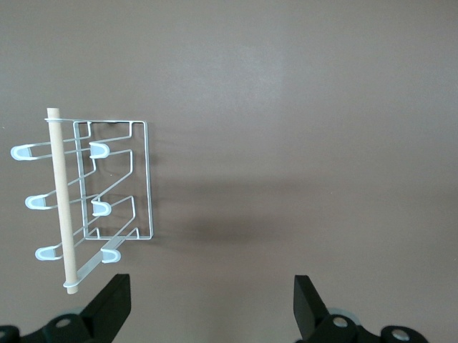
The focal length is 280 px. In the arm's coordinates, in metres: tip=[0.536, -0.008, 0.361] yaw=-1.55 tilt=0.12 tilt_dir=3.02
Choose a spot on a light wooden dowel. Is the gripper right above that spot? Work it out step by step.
Light wooden dowel: at (61, 201)
Spot straight below the gripper: (229, 167)
Error right in the image ≈ -0.213 m
Error up in the image ≈ -0.009 m
Image right, in the arm's axes = (cos(yaw), sin(yaw)) = (cos(-1.55), sin(-1.55)) = (0.021, -1.000)
Image up, in the arm's axes = (-sin(yaw), cos(yaw)) = (1.000, 0.021)
Move = error right × image right + error up × image up = -0.213 × (0.021, -1.000) + (-0.009) × (1.000, 0.021) = (-0.013, 0.213) m
New position = tip + move = (0.536, -0.008) + (-0.013, 0.213) = (0.523, 0.205) m
Distance to move = √((-0.013)² + 0.213²) = 0.213 m
Lined up (within 0.02 m)? 0.213 ≥ 0.02, so no
